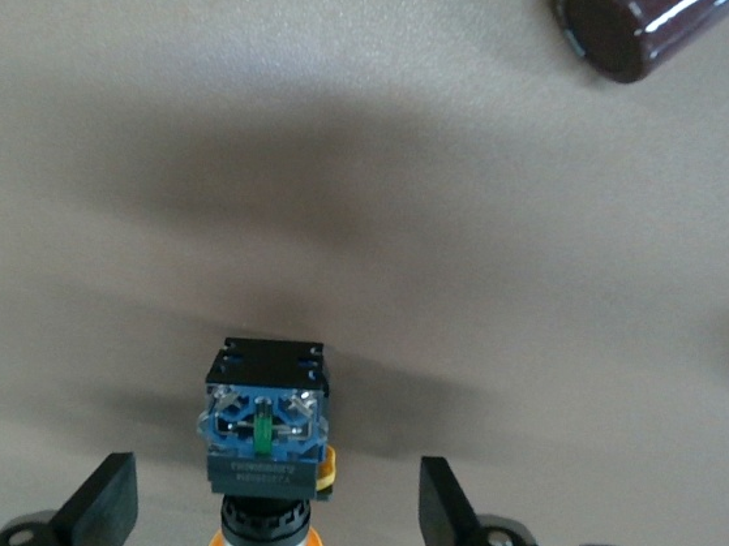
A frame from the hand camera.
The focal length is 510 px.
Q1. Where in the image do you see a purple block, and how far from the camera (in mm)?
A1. The camera can't see the purple block from here.

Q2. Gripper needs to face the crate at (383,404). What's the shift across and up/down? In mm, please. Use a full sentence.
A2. I can't find the crate in this picture.

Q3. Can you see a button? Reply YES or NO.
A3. YES

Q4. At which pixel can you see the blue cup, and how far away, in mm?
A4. This image doesn't seem to have a blue cup in it.

